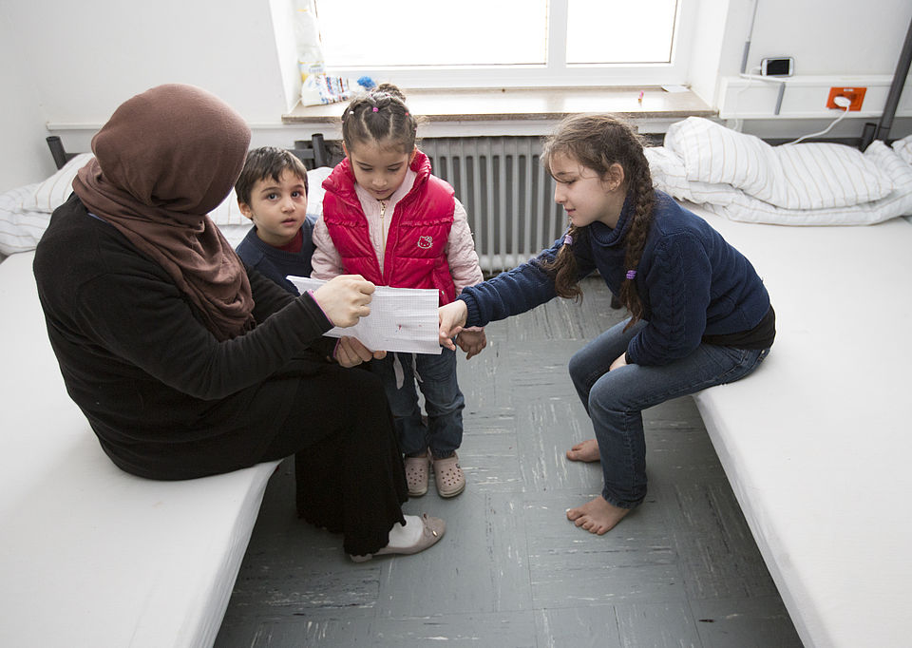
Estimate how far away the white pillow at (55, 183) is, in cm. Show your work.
Endpoints: (27, 210), (93, 154)
Physical size ≈ 31.8 cm
Apparent size = √((93 - 27)² + (210 - 154)²) = 87 px
Focal length ≈ 630 px
Depth = focal length · physical size / apparent size = 630 · 31.8 / 87 = 230.3 cm
